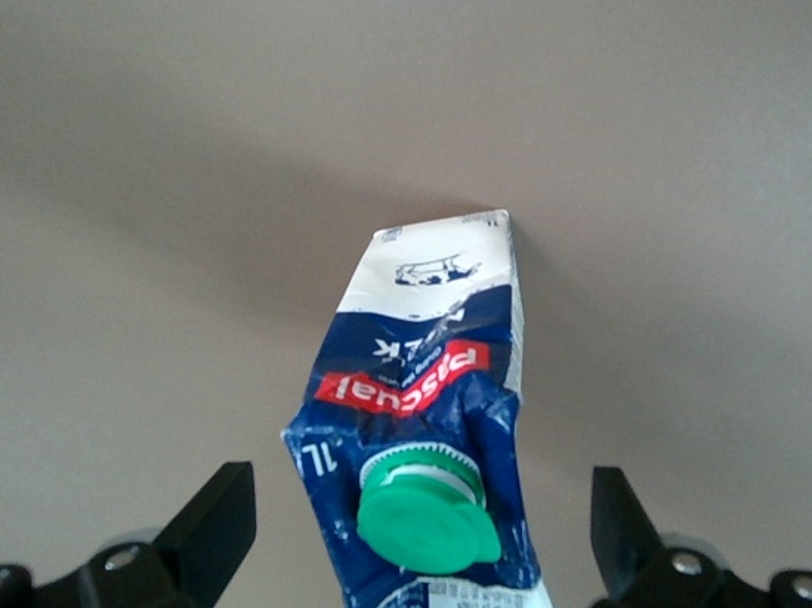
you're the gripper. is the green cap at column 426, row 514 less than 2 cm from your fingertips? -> no
